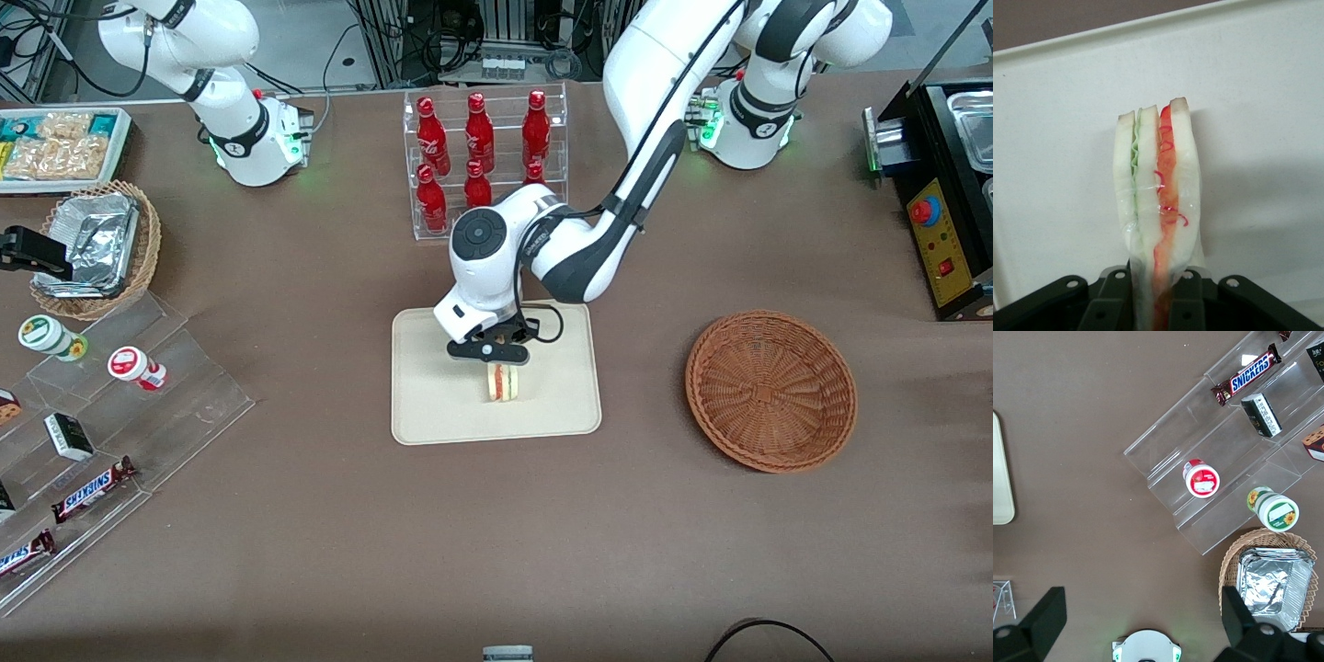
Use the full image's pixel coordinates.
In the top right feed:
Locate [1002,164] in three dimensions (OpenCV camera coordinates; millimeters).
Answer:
(-134, -1, 242)

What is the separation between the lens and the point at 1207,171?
218mm

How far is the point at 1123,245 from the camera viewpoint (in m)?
0.236

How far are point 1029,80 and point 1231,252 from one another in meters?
0.222

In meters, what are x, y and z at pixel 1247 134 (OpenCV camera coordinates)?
(0.072, -0.025, 0.210)

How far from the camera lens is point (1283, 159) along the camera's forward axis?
0.208 m

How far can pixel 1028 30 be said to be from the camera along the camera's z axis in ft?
0.742

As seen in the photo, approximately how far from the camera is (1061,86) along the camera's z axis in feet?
0.743

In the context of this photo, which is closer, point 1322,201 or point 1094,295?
point 1094,295

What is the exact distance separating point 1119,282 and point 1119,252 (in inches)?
5.02

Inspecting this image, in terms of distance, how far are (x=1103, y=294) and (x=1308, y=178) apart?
18.1 centimetres

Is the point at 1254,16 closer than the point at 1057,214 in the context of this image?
Yes

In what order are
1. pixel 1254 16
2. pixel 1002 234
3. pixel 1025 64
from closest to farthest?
pixel 1254 16 → pixel 1025 64 → pixel 1002 234

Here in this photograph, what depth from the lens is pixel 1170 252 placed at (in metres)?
0.128

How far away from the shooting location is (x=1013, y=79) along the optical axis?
23.1cm

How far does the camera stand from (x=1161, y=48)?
212 mm

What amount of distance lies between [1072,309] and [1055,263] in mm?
156
